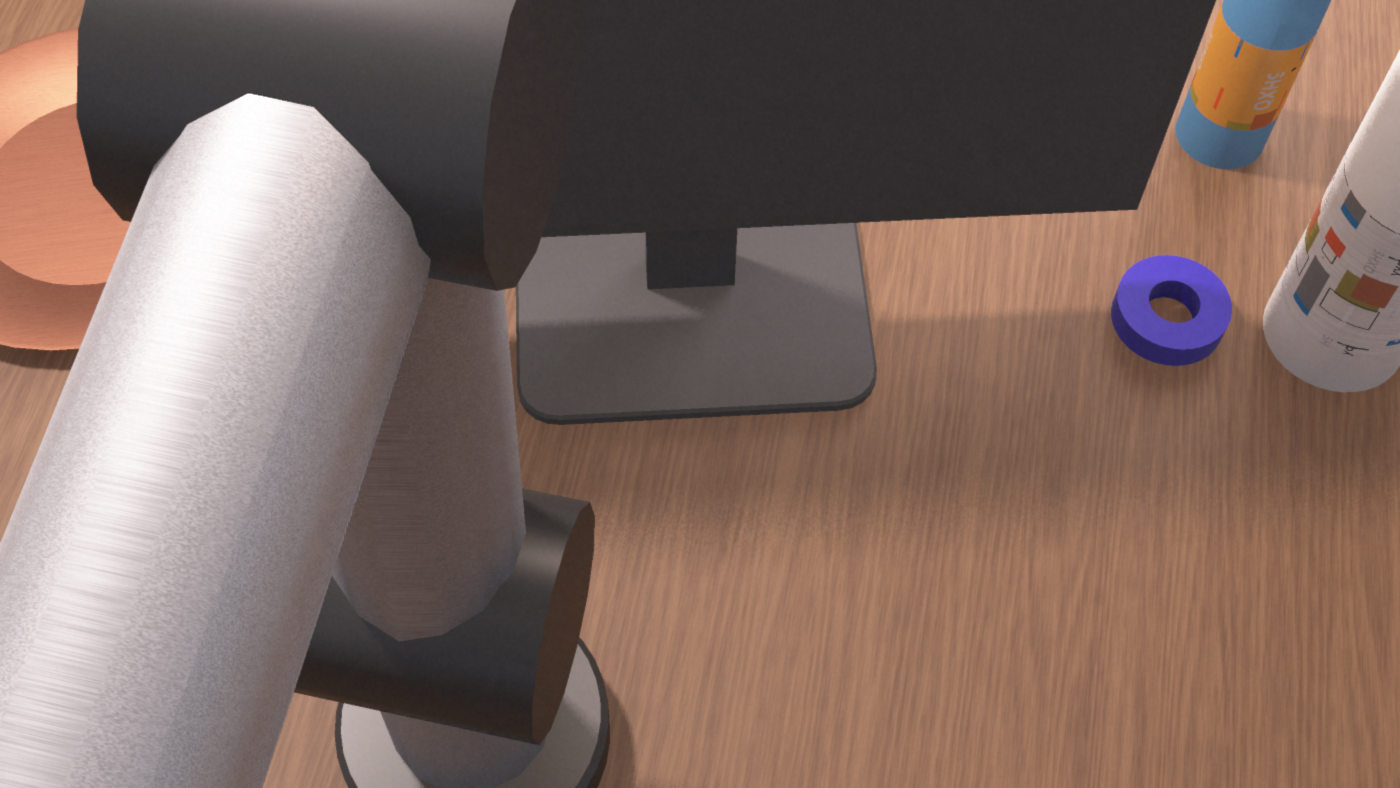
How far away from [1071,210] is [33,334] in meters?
0.633

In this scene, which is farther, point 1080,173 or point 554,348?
point 554,348

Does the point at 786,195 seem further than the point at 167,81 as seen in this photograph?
Yes

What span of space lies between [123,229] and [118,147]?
646 millimetres

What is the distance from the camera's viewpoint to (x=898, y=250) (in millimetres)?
1105

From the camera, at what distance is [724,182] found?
97.1 centimetres

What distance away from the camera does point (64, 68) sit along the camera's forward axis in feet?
3.810

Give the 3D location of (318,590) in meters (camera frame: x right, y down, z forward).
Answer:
(-0.102, 0.053, 0.459)

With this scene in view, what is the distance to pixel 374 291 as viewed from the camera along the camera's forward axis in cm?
47.2

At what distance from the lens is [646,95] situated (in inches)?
35.57

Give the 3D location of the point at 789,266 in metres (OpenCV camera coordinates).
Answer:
(0.057, -0.081, 1.085)

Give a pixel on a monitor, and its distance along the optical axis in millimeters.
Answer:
[810,150], 952 millimeters

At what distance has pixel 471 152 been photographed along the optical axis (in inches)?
18.46

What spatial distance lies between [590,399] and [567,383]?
0.018m

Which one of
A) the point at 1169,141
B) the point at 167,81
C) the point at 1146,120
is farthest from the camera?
the point at 1169,141

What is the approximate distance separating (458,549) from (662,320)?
0.410 meters

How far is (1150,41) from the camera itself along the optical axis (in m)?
0.894

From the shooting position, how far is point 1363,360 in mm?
1022
